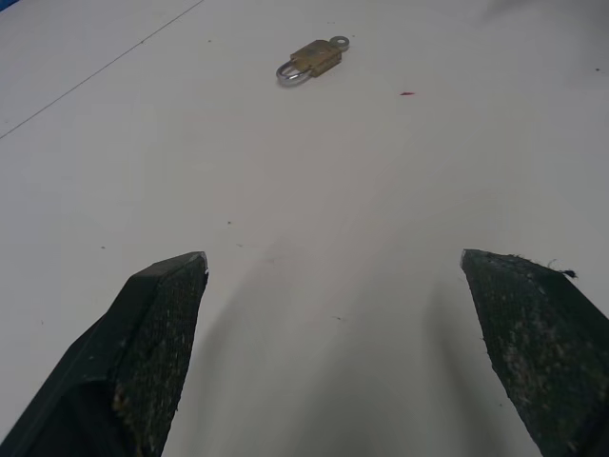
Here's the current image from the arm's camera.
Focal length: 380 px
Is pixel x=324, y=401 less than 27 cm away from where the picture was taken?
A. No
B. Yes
B
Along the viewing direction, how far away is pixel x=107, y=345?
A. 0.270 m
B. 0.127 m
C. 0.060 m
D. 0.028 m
C
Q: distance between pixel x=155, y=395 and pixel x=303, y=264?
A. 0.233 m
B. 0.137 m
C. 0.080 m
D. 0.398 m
C
